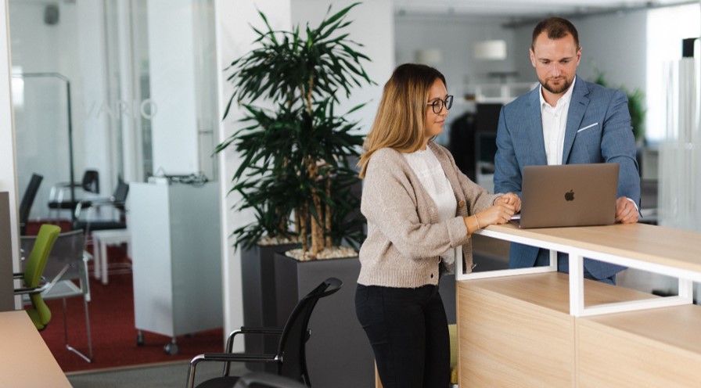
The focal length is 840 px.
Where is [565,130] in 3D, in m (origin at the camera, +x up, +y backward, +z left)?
(0.24, -3.20, -0.81)

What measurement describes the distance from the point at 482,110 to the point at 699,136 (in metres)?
8.23

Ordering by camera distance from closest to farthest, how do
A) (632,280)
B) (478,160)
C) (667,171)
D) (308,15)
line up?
(667,171) < (632,280) < (308,15) < (478,160)

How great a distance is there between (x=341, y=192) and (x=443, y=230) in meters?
2.36

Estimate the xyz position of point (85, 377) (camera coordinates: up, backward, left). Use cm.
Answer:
(-115, -530, 166)

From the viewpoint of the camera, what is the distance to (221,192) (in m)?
5.79

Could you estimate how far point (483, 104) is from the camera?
14609 millimetres

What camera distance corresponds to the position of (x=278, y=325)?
4871 mm

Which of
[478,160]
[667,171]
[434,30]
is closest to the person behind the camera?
[667,171]

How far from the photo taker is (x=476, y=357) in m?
2.90

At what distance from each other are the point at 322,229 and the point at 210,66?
1606 mm

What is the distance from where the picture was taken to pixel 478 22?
18.8 metres

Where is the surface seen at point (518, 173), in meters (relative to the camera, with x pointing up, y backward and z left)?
(0.08, -3.36, -0.67)

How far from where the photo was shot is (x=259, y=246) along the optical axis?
16.9ft

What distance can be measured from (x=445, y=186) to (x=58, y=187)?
3.37m

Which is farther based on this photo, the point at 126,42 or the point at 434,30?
the point at 434,30

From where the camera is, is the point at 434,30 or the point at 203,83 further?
the point at 434,30

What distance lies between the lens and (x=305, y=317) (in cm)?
298

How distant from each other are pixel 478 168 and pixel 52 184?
9.97m

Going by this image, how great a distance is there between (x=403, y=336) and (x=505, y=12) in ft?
48.0

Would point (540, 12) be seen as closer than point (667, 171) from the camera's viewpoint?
No

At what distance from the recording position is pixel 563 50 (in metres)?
3.08

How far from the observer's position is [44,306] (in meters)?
4.75
